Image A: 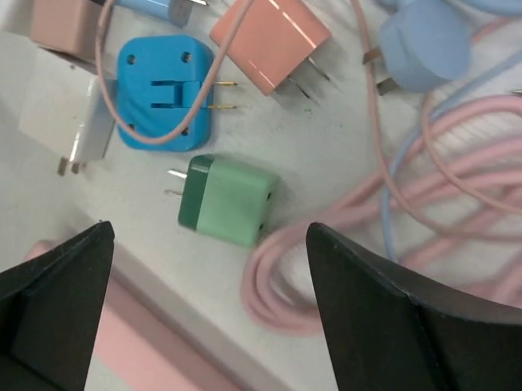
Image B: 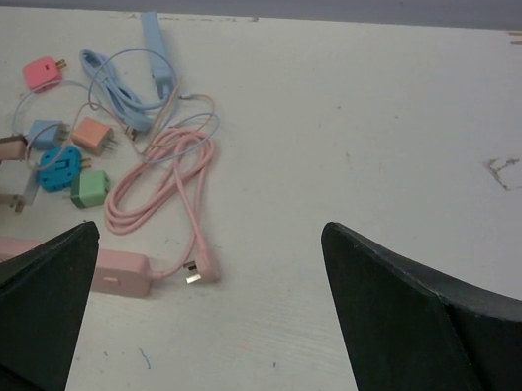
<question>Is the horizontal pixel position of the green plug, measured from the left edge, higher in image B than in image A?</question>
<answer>No.</answer>
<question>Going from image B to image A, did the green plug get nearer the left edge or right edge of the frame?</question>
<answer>Right edge.</answer>
